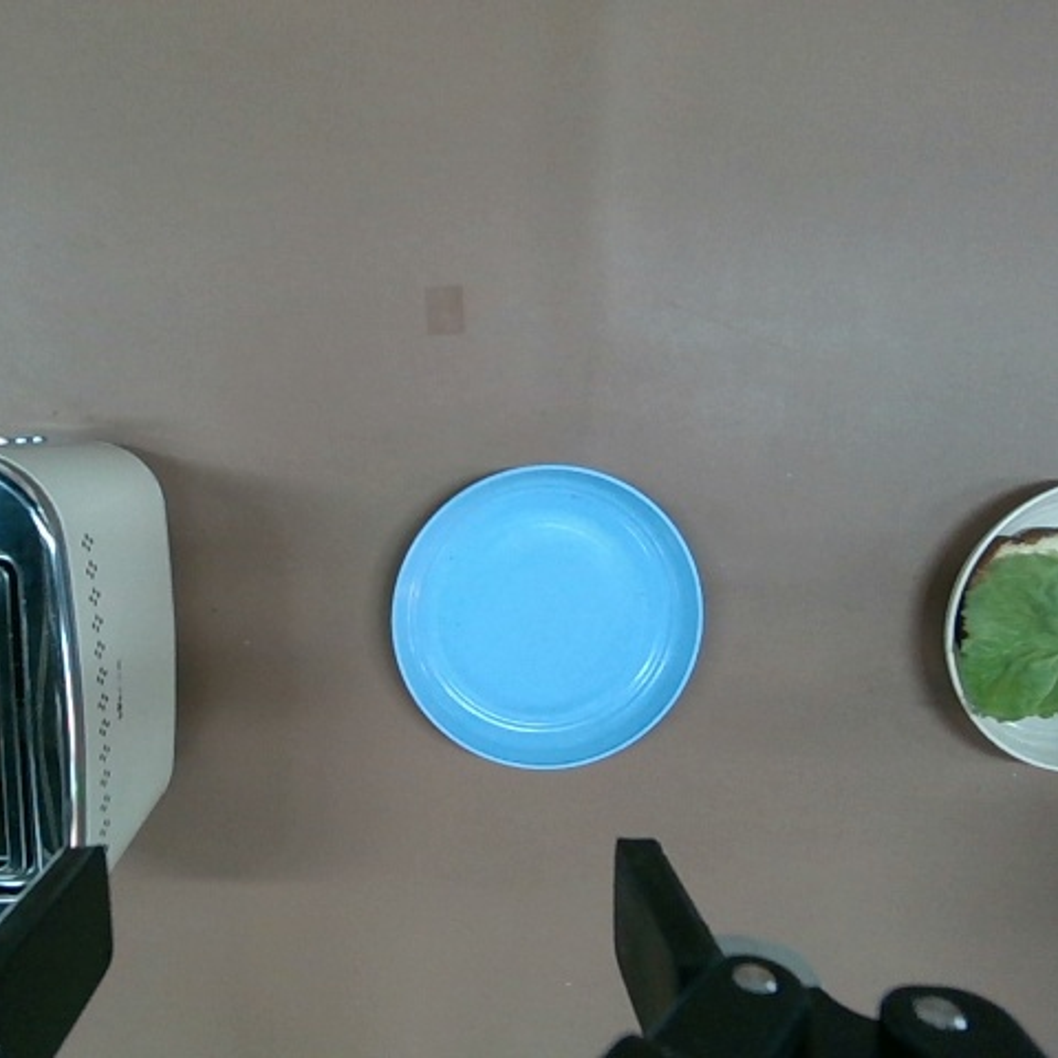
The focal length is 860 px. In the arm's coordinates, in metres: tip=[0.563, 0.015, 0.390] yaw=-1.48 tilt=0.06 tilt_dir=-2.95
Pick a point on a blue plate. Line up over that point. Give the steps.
Blue plate: pixel (549, 594)
Spot straight below the gripper: (402, 542)
Error right in the picture ≈ 0.096 m
Error up in the picture ≈ -0.036 m
Picture right, in the arm's axes = (cos(yaw), sin(yaw)) = (cos(-1.48), sin(-1.48)) = (0.091, -0.996)
Picture up, in the arm's axes = (-sin(yaw), cos(yaw)) = (0.996, 0.091)
Move = error right × picture right + error up × picture up = 0.096 × (0.091, -0.996) + (-0.036) × (0.996, 0.091) = (-0.027, -0.099) m
Target = tip + move = (0.563, 0.015) + (-0.027, -0.099) = (0.536, -0.084) m
Distance to move = √((-0.027)² + (-0.099)²) = 0.103 m
Already lined up (within 0.02 m)? 0.103 ≥ 0.02, so no
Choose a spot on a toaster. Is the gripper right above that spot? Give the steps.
Toaster: pixel (9, 556)
Spot straight below the gripper: (402, 542)
Error right in the picture ≈ -0.167 m
Error up in the picture ≈ 0.026 m
Picture right, in the arm's axes = (cos(yaw), sin(yaw)) = (cos(-1.48), sin(-1.48)) = (0.091, -0.996)
Picture up, in the arm's axes = (-sin(yaw), cos(yaw)) = (0.996, 0.091)
Move = error right × picture right + error up × picture up = -0.167 × (0.091, -0.996) + 0.026 × (0.996, 0.091) = (0.011, 0.169) m
Target = tip + move = (0.563, 0.015) + (0.011, 0.169) = (0.574, 0.184) m
Distance to move = √(0.011² + 0.169²) = 0.169 m
Lined up (within 0.02 m)? 0.169 ≥ 0.02, so no
